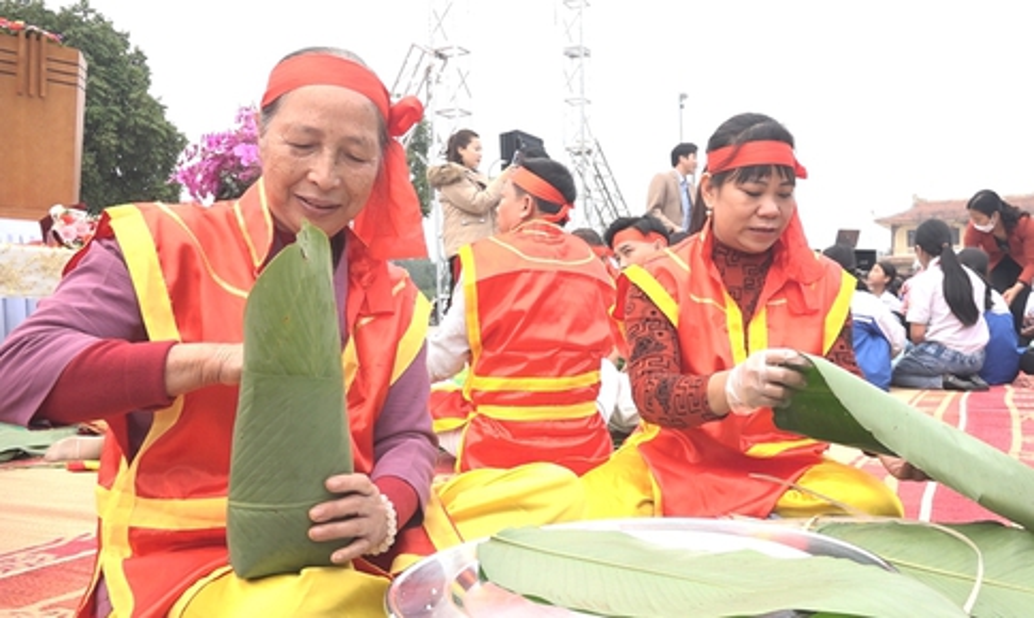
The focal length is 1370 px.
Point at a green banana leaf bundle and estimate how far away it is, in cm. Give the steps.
Pixel: (286, 412)
Edges: (273, 574), (303, 224)
Span in the image = √((303 - 273)² + (574 - 224)²) = 351 px
True span ≈ 46.6 cm
Distance from the camera = focal length · true span / span in the image = 1370 · 46.6 / 351 = 181.9 cm
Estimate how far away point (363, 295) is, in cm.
225.1
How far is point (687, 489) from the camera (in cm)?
270.3
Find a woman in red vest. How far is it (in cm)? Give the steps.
Pixel: (732, 352)
Edges: (719, 514), (753, 114)
Span in the image = √((753 - 719)² + (514 - 114)²) = 401 px
True span ≈ 80.8 cm
Distance from the camera = focal length · true span / span in the image = 1370 · 80.8 / 401 = 276.0 cm
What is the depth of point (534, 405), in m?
3.67
